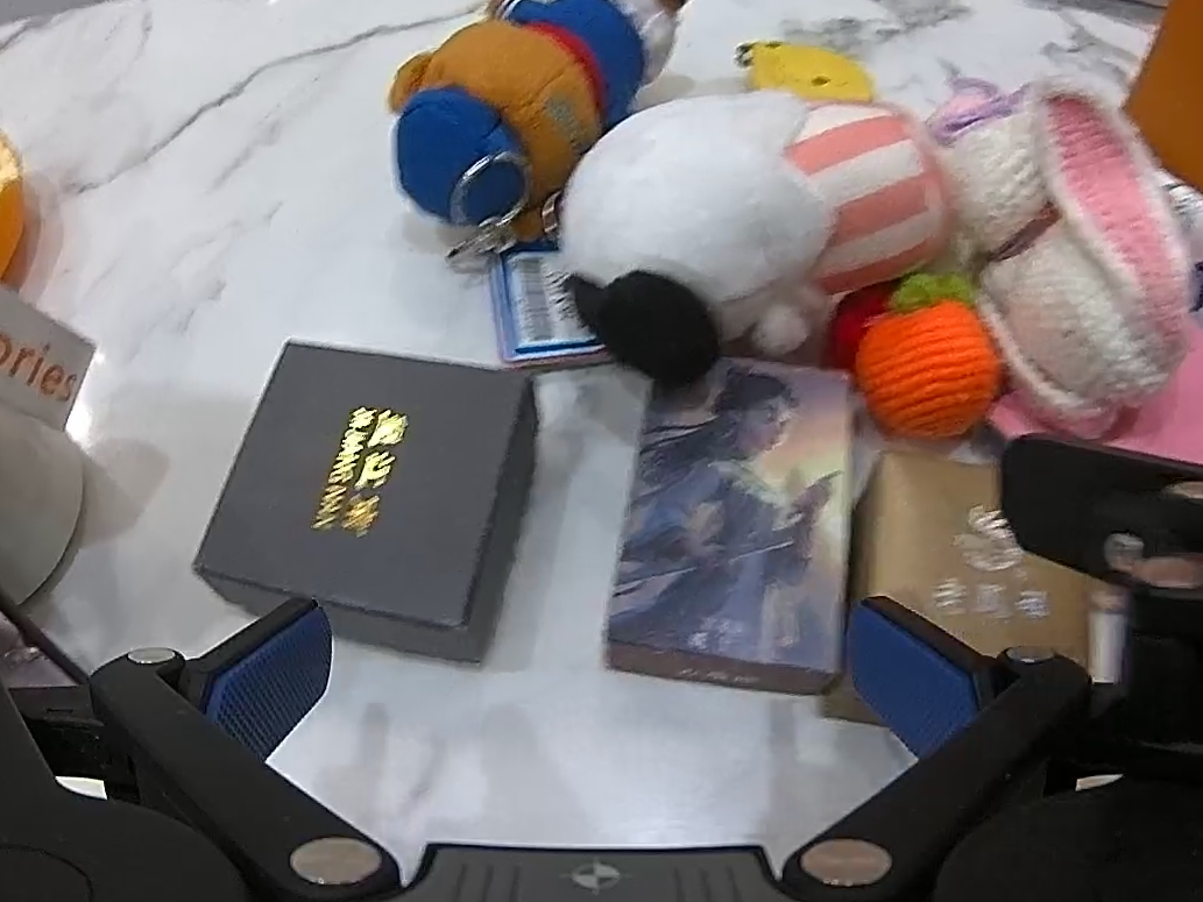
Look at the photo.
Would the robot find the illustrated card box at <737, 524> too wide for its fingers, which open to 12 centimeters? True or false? false
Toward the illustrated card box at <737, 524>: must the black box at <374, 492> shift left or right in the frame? right
